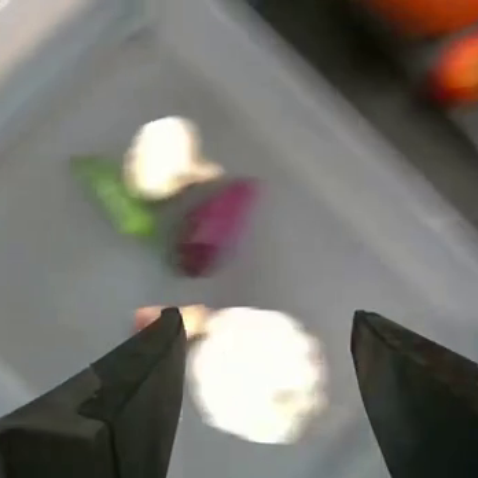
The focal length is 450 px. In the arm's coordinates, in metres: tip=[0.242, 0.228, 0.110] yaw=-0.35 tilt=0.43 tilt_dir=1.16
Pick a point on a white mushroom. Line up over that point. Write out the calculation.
White mushroom: at (254, 374)
Where the gripper would land: (248, 310)
Gap right in the image ≈ 0.002 m
Gap up in the image ≈ -0.026 m
Image right, in the arm's axes = (cos(yaw), sin(yaw)) = (cos(-0.35), sin(-0.35)) = (0.939, -0.343)
Image up, in the arm's axes = (-sin(yaw), cos(yaw)) = (0.343, 0.939)
Move = gap right × image right + gap up × image up = 0.002 × (0.939, -0.343) + (-0.026) × (0.343, 0.939) = (-0.007, -0.025) m
Target = tip + move = (0.242, 0.228) + (-0.007, -0.025) = (0.235, 0.203) m
Length of the move = √((-0.007)² + (-0.025)²) = 0.026 m
Already lined up (within 0.02 m)? 0.026 ≥ 0.02, so no
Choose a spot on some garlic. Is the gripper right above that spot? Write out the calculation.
Garlic: at (166, 154)
Where the gripper would land: (248, 310)
Gap right in the image ≈ -0.039 m
Gap up in the image ≈ 0.074 m
Image right, in the arm's axes = (cos(yaw), sin(yaw)) = (cos(-0.35), sin(-0.35)) = (0.939, -0.343)
Image up, in the arm's axes = (-sin(yaw), cos(yaw)) = (0.343, 0.939)
Move = gap right × image right + gap up × image up = -0.039 × (0.939, -0.343) + 0.074 × (0.343, 0.939) = (-0.011, 0.083) m
Target = tip + move = (0.242, 0.228) + (-0.011, 0.083) = (0.231, 0.311) m
Length of the move = √((-0.011)² + 0.083²) = 0.084 m
Lined up (within 0.02 m)? 0.084 ≥ 0.02, so no
